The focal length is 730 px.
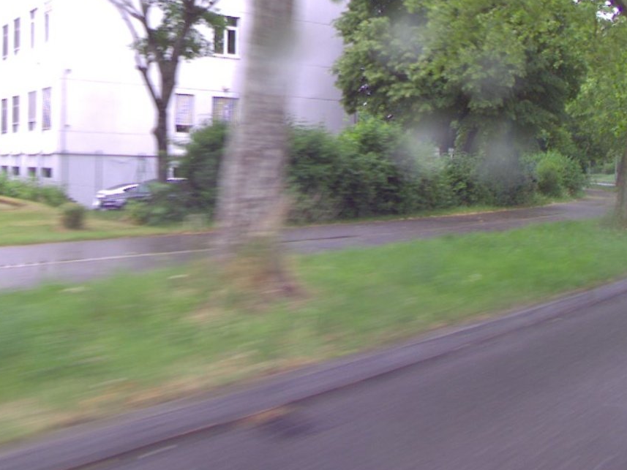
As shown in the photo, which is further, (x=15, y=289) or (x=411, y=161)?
(x=411, y=161)

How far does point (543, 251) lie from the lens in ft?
43.0

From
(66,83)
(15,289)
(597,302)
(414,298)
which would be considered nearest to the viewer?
(15,289)

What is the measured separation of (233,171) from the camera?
7895mm

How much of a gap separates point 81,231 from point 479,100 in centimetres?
2090

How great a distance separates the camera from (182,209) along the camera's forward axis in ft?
54.7

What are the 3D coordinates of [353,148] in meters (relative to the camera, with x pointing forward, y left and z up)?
(22.15, -1.15, 2.47)

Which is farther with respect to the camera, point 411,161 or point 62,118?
point 62,118

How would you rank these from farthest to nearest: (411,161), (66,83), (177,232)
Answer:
(66,83), (411,161), (177,232)

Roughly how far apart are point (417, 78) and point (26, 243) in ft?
73.9

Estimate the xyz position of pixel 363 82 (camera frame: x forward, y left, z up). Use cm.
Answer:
(3423, -229, 678)

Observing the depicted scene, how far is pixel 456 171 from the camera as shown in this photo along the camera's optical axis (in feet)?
101

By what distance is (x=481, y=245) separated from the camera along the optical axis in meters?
13.8

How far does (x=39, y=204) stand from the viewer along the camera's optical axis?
19347 millimetres

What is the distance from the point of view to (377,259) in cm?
1155

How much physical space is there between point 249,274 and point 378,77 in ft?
83.9

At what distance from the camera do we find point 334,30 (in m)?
39.4

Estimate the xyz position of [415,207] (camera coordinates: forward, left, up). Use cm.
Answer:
(2540, -330, 91)

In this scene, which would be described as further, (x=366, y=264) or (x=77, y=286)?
(x=366, y=264)

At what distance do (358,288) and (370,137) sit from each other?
1566 centimetres

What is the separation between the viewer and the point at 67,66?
30.1 m

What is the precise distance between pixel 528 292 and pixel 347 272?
2.11 meters

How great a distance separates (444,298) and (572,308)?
6.49 feet
